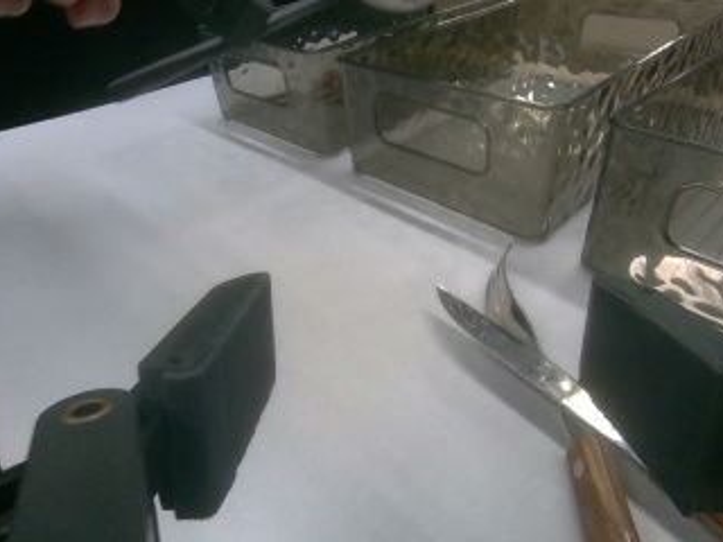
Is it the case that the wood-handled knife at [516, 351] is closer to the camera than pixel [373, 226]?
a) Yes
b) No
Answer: a
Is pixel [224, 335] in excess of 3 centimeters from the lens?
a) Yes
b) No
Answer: a
